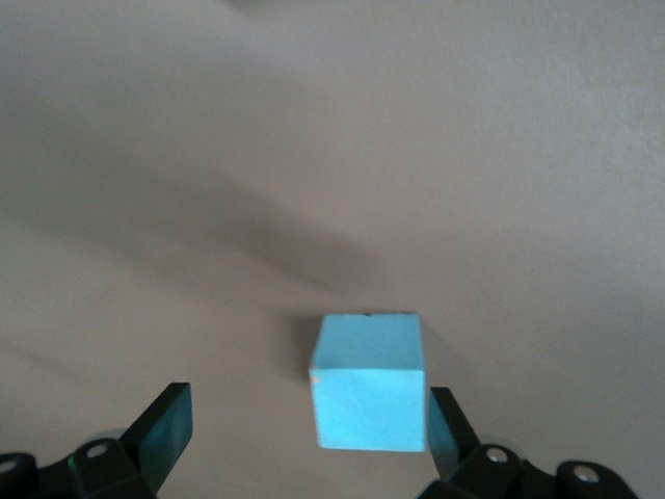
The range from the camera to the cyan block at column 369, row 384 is 21.0 centimetres.
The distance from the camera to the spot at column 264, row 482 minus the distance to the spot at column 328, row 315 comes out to 7.3 centimetres.
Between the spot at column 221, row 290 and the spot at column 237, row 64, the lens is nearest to the spot at column 237, row 64.
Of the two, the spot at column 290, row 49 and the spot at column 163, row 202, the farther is the spot at column 163, row 202.
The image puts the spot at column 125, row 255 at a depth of 27.3 centimetres.
